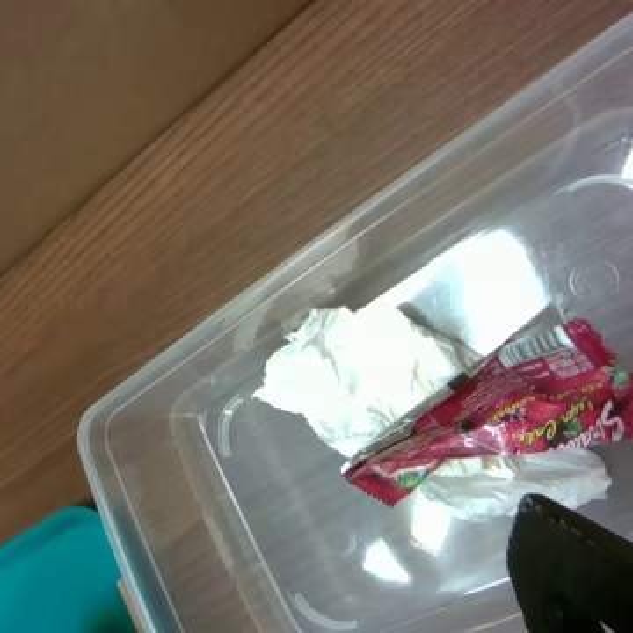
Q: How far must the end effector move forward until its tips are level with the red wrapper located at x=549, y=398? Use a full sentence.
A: The forward offset of the red wrapper located at x=549, y=398 from the gripper's fingertips along the approach axis is 5.5 in.
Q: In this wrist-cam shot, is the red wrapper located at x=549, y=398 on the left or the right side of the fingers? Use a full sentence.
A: The side of the gripper that the red wrapper located at x=549, y=398 is on is the right.
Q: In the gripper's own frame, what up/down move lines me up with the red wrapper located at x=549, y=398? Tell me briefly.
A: It's 2.5 in down in the gripper's frame.
